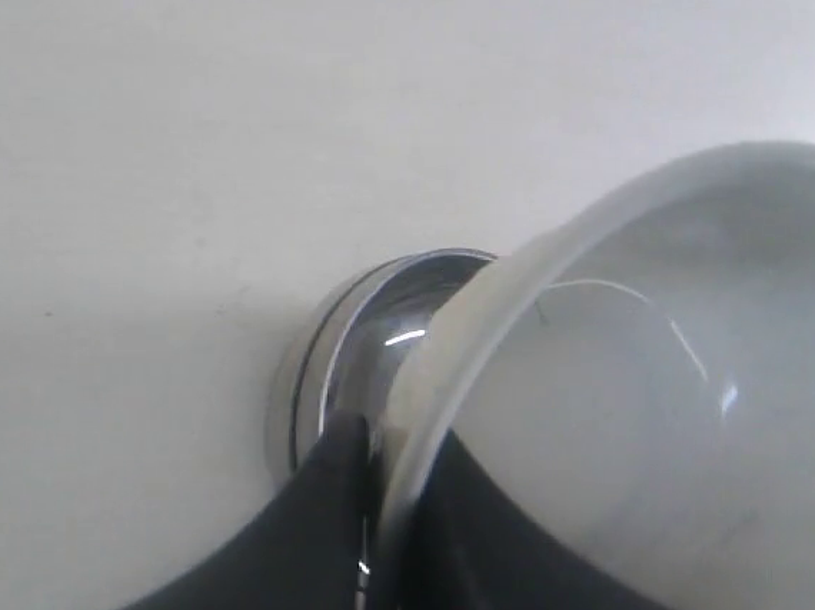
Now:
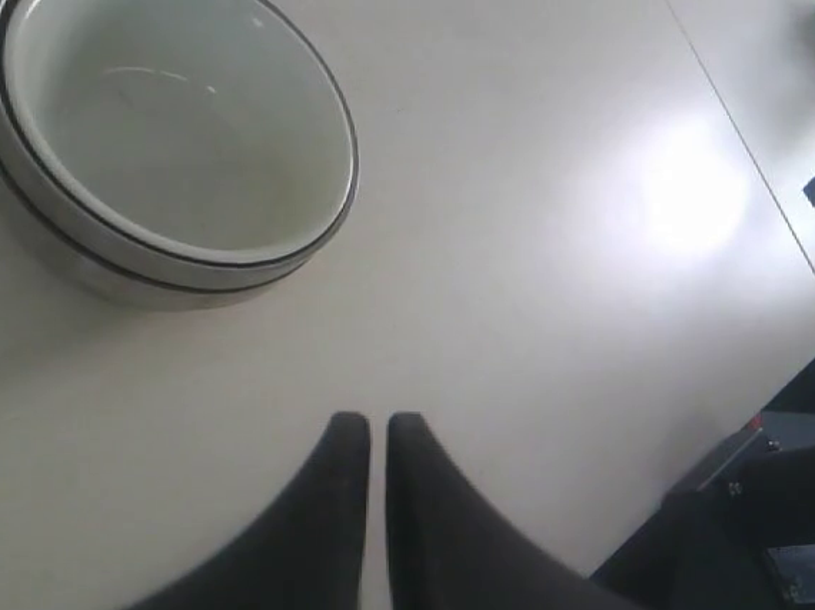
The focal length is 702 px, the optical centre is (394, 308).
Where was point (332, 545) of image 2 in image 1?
on the gripper
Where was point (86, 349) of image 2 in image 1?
hidden
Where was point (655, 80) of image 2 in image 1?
out of view
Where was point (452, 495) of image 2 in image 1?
on the gripper
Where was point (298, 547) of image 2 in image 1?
on the gripper
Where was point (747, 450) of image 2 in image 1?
out of view
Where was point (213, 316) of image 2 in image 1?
hidden
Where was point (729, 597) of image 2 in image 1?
out of view
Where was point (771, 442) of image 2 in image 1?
out of view
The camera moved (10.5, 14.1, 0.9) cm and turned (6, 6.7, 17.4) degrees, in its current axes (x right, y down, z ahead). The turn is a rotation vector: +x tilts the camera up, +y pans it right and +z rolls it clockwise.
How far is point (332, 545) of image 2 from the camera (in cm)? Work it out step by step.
Same point in image 1: it moves with the camera, so can't triangulate
Depth ≈ 7.5 cm
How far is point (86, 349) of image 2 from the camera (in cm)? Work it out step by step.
Same point in image 1: hidden, so can't triangulate
Depth ≈ 28.8 cm
